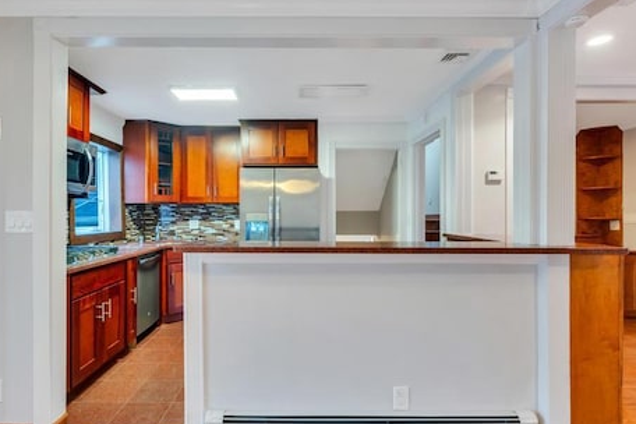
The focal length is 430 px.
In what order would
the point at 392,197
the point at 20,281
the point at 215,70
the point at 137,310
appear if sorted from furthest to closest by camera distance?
the point at 392,197 > the point at 137,310 > the point at 215,70 > the point at 20,281

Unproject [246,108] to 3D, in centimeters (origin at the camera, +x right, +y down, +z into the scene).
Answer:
(-71, -102, 421)

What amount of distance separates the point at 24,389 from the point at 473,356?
2.26 metres

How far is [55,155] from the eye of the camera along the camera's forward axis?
2.14 meters

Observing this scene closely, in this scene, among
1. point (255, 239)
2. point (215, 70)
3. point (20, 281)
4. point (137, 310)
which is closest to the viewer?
point (20, 281)

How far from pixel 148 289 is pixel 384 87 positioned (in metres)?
2.86

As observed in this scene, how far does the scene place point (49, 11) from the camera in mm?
2072

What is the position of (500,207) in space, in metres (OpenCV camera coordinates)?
(1.41, -0.04, 3.45)

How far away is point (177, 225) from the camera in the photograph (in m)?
5.23

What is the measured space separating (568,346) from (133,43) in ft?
8.76

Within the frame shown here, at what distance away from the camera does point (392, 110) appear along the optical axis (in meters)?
4.51

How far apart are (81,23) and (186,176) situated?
9.55 feet

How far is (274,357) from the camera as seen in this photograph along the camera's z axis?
215cm

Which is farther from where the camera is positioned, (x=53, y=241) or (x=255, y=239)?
(x=255, y=239)

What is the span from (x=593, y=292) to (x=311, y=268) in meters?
1.38

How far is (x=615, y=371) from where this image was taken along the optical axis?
218 centimetres

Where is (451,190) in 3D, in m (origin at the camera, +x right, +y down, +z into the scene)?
(1.08, -0.17, 3.58)

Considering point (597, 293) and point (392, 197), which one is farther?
point (392, 197)

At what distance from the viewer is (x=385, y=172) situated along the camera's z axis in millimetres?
5895

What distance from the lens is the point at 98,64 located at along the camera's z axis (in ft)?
9.64

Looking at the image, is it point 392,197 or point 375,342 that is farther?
point 392,197

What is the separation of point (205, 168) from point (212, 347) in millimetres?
3184

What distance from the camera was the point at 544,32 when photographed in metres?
2.23
